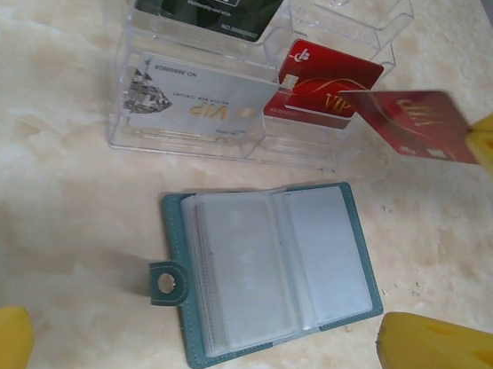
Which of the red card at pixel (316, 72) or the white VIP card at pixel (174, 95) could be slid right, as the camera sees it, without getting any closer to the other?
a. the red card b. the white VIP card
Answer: a
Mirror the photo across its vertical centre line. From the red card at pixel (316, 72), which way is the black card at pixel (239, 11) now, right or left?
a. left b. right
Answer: b
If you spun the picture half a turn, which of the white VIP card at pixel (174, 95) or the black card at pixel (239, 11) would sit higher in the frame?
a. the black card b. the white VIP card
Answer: b
